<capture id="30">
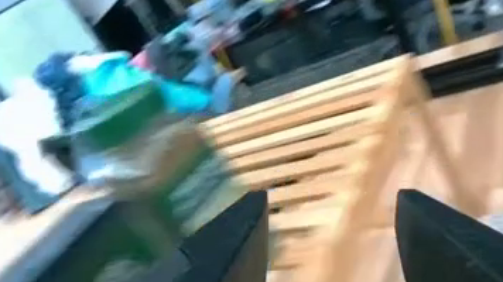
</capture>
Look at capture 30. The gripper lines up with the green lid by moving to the left.
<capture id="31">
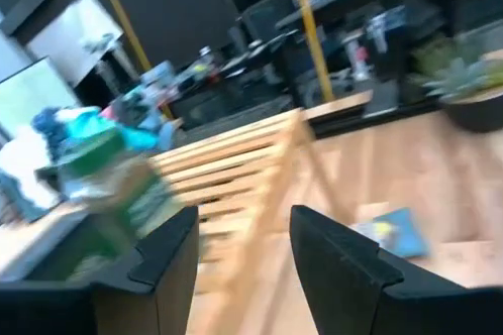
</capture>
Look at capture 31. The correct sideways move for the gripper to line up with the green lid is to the left.
